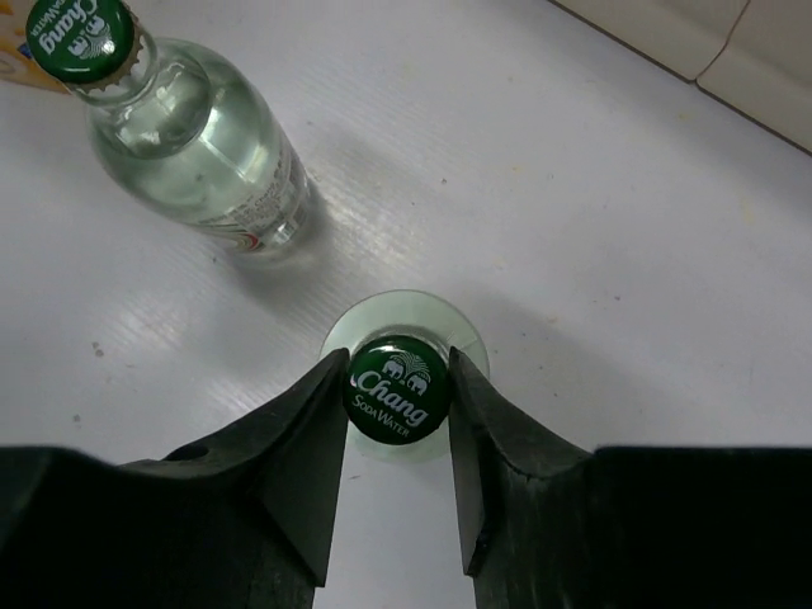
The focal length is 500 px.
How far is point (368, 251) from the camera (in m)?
0.292
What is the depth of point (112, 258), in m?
0.289
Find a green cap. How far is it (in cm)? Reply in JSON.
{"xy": [396, 387], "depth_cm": 11.9}
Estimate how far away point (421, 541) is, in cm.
28.0
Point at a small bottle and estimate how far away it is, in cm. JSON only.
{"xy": [184, 133], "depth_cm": 15.8}
